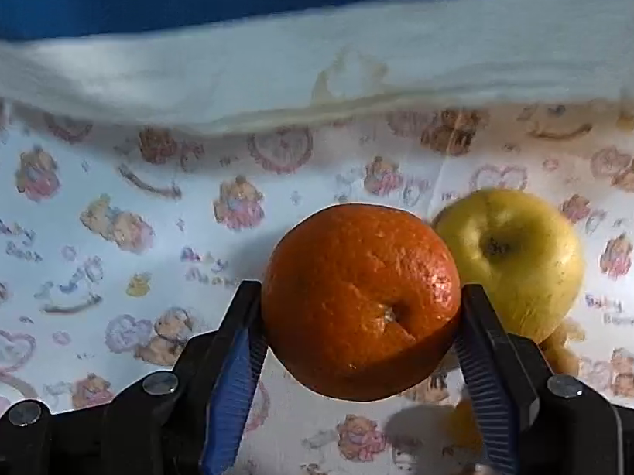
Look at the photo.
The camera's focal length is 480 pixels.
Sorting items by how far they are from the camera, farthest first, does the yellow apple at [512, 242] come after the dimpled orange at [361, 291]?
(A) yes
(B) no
(B) no
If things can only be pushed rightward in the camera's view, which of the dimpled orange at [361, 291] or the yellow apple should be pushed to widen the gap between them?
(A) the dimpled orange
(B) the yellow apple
(B) the yellow apple
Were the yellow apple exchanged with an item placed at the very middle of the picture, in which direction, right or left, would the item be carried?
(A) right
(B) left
(A) right
